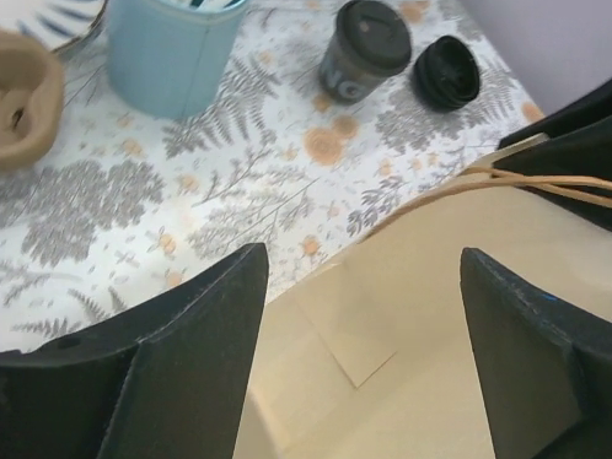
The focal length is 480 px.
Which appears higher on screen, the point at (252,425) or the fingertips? the fingertips
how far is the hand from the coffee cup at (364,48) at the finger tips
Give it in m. 0.366 m
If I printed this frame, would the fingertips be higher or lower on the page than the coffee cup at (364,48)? lower
